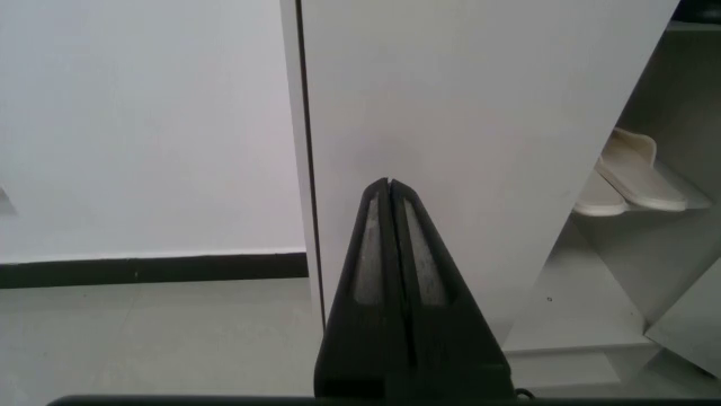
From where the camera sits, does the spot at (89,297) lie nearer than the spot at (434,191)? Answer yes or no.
no

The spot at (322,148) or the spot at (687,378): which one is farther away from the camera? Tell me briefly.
The spot at (687,378), by depth.

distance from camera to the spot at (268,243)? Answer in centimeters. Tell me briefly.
Its depth is about 78.7 cm.

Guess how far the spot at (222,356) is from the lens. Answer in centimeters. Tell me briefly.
It's about 71.2 cm away.

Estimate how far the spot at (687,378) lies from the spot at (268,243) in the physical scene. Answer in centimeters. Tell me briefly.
Roughly 87.3 cm.

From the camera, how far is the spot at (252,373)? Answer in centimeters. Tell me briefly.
Roughly 69.0 cm.

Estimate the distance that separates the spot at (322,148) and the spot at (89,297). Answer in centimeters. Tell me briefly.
About 78.4 cm.

